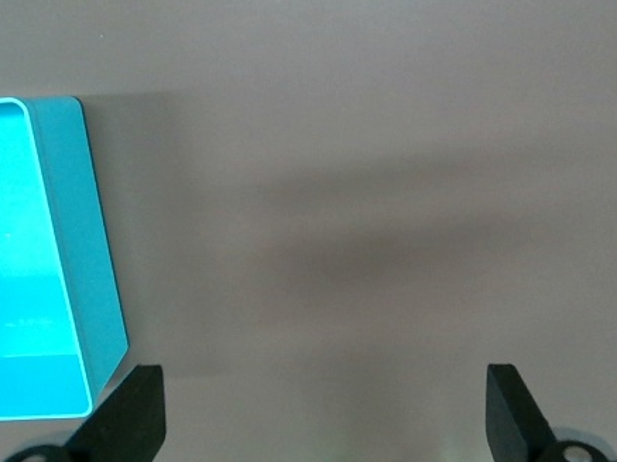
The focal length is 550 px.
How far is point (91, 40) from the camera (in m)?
0.548
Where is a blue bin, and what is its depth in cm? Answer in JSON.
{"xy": [16, 336], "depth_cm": 63.5}
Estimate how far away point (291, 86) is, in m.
0.554
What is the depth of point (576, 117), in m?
0.553
